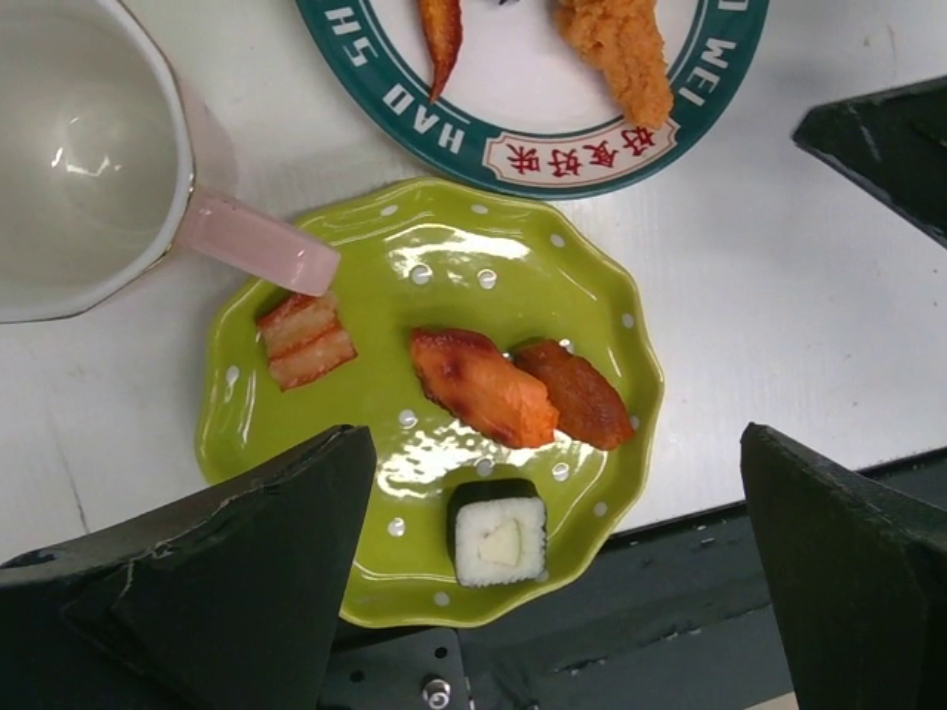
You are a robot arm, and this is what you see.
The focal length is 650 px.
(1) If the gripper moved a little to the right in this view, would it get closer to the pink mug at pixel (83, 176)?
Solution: No.
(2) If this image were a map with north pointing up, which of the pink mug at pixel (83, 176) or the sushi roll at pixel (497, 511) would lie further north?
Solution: The pink mug.
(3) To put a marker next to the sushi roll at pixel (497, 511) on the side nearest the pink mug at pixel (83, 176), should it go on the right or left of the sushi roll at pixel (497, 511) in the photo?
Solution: Left.
